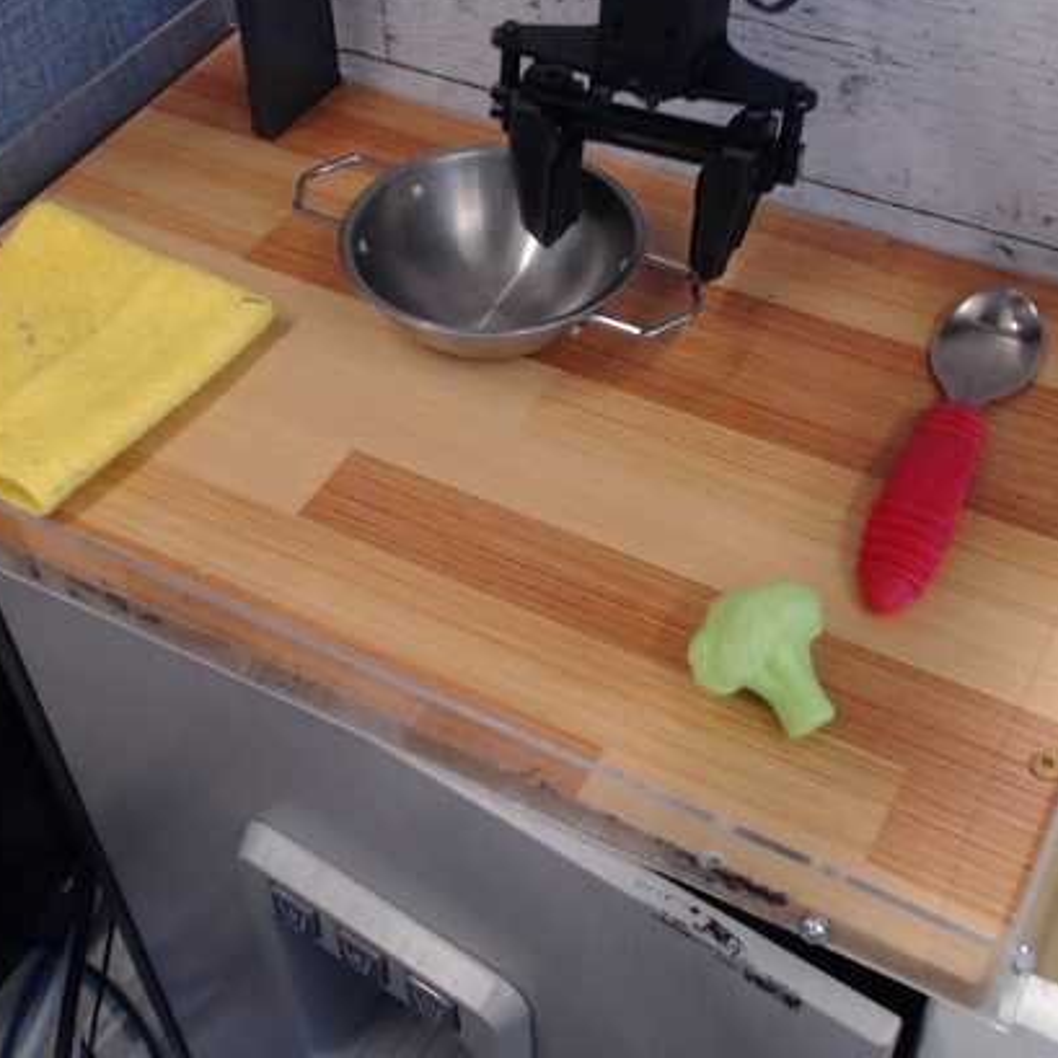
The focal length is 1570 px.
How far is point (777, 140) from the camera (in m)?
0.479
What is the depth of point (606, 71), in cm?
47.1
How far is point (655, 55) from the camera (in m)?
0.462
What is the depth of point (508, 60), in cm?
49.2
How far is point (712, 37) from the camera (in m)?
0.482
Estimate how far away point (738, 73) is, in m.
0.473
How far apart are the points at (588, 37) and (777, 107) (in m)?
0.065
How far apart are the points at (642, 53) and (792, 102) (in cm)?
4.6
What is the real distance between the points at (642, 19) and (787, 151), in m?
0.060
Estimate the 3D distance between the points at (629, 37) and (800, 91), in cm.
5.3
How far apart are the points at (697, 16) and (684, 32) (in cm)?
0.6
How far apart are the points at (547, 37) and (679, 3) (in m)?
0.052
